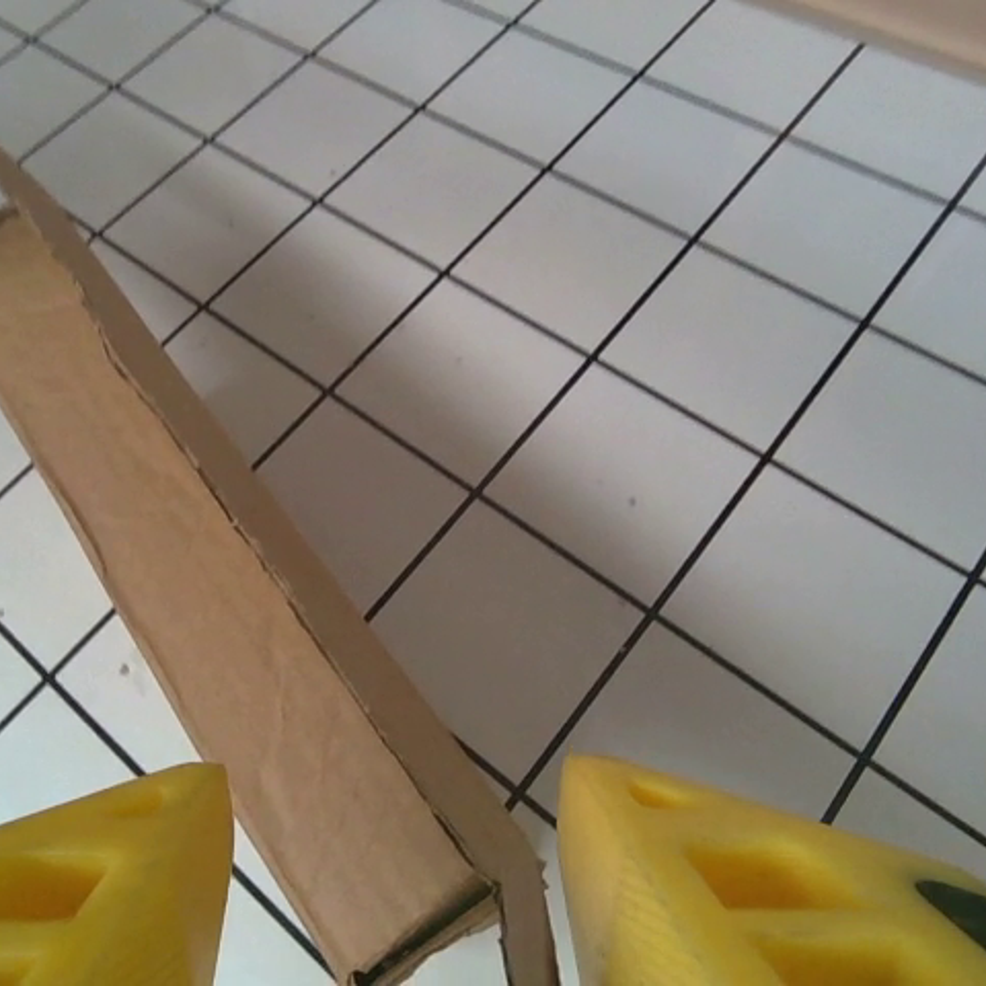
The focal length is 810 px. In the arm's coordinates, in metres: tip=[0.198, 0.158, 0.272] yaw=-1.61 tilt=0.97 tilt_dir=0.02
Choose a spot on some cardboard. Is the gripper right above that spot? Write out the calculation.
Cardboard: at (378, 826)
Where the gripper would land: (432, 872)
Gap right in the image ~ -0.012 m
Gap up in the image ~ 0.010 m
Image right, in the arm's axes = (cos(yaw), sin(yaw)) = (cos(-1.61), sin(-1.61)) = (-0.039, -0.999)
Image up, in the arm's axes = (-sin(yaw), cos(yaw)) = (0.999, -0.039)
Move = gap right * image right + gap up * image up = -0.012 * (-0.039, -0.999) + 0.010 * (0.999, -0.039) = (0.010, 0.012) m
Goal = tip + move = (0.198, 0.158) + (0.010, 0.012) = (0.208, 0.170) m
Distance to move = sqrt(0.010**2 + 0.012**2) = 0.016 m
Lined up (within 0.02 m)? 0.016 < 0.02, so yes
